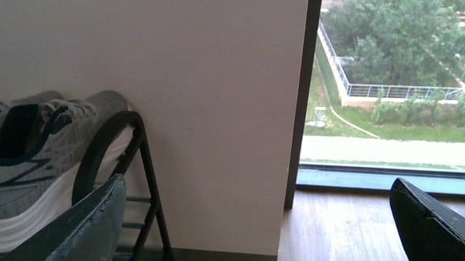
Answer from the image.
if the hand moves 10 cm straight ahead, does it still fall short of the sneaker near (27, 167)
yes
Which side would I find the sneaker near (27, 167) on relative to my fingers, left or right?
left
